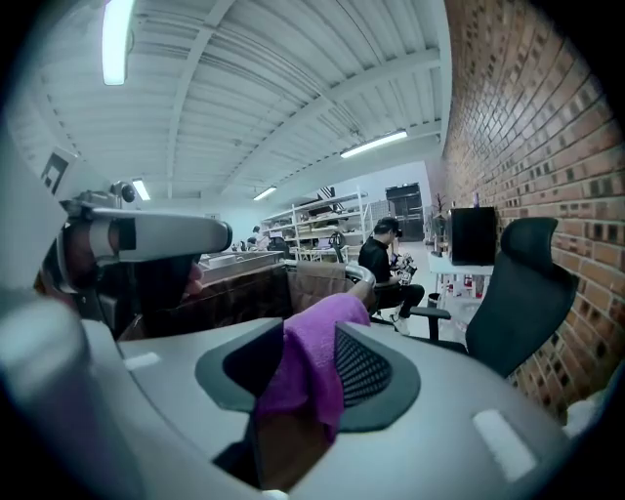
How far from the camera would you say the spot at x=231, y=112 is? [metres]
1.708 metres

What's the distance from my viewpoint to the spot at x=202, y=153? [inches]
91.4 inches

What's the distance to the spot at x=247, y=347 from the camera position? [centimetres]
6.0 centimetres

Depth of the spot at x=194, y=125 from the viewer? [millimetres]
1613 millimetres

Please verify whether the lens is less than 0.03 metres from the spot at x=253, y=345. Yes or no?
No

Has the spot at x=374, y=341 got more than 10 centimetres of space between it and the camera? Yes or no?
No

